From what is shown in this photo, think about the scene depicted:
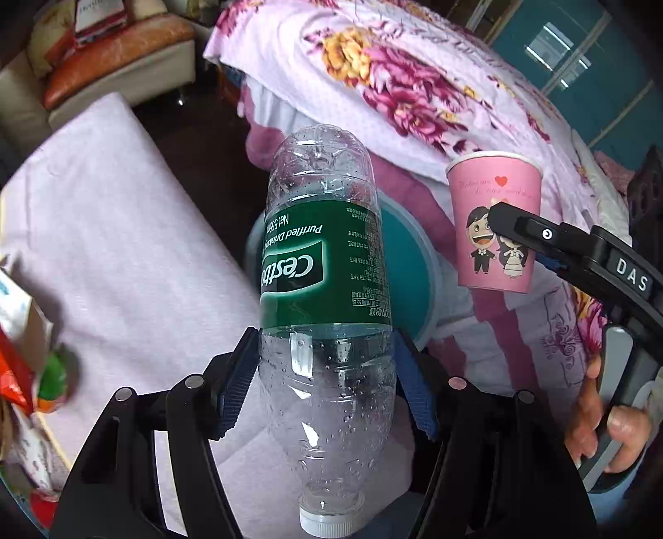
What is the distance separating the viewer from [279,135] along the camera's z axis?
0.51m

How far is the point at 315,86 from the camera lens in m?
0.33

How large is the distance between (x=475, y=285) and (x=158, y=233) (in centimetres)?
23.7

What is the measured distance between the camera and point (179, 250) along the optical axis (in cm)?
17.6

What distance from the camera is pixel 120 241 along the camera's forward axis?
165mm

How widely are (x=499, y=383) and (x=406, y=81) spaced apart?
0.55 metres

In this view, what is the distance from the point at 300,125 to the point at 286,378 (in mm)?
484

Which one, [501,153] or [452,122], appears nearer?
[501,153]

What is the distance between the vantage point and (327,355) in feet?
0.31

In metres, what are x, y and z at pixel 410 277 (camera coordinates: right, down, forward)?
(0.121, 0.010, 0.344)

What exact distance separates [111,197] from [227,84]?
67.7 cm

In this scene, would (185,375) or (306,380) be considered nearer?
(306,380)

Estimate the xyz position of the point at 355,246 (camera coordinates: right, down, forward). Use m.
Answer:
(0.013, -0.010, 0.107)

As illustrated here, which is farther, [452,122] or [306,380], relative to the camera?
[452,122]

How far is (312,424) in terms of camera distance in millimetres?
95

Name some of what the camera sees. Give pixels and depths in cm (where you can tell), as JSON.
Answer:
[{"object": "clear plastic bottle", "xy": [325, 290]}, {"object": "pale purple cloth", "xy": [116, 232], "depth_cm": 16.6}, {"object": "teal bin", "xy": [408, 265], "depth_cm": 34.6}, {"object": "orange wrapper", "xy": [13, 373]}]

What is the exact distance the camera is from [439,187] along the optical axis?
31.1 centimetres

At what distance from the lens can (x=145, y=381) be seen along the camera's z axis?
0.14 meters
